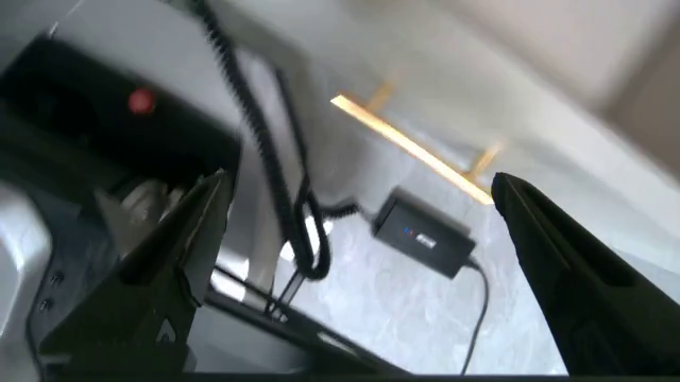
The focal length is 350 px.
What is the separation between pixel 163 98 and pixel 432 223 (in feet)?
1.675

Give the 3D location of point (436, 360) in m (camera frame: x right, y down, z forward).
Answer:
(0.234, 0.405, 0.812)

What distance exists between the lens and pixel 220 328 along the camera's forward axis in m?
0.247

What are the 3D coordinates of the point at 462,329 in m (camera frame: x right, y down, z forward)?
(0.283, 0.316, 0.773)

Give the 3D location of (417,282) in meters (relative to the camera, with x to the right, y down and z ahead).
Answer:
(0.171, 0.200, 0.738)

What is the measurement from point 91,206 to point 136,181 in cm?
8.4

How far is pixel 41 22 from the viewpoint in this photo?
0.401 meters

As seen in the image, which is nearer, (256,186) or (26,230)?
(26,230)

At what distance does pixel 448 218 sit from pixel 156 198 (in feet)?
1.741

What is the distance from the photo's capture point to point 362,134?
2.095ft

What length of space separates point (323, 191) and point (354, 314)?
0.303 metres

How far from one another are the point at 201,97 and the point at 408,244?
474mm

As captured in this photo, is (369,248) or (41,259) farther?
(369,248)

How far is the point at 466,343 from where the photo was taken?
0.787 metres

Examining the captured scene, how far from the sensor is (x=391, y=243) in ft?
2.301

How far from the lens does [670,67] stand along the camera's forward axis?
0.316 m

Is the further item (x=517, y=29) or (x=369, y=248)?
(x=369, y=248)

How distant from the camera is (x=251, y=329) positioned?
9.62 inches

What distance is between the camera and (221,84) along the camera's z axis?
0.418 metres

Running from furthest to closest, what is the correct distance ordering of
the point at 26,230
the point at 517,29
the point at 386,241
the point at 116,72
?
the point at 386,241, the point at 116,72, the point at 517,29, the point at 26,230

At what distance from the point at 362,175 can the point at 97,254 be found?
480mm

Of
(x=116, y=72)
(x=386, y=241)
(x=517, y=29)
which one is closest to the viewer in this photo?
(x=517, y=29)

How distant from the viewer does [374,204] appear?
2.232ft
